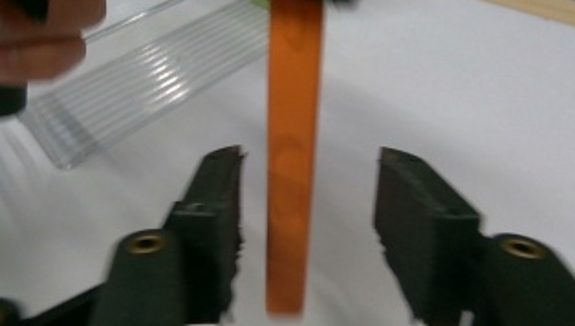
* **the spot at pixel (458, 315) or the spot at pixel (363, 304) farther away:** The spot at pixel (363, 304).
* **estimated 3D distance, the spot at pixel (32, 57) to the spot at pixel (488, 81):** 27.9 centimeters.
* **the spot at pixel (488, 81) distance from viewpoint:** 28.7 centimeters.
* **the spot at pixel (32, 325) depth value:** 6.0 centimeters.
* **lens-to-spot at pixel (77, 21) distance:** 15.9 centimeters.
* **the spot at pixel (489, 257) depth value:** 6.6 centimeters.
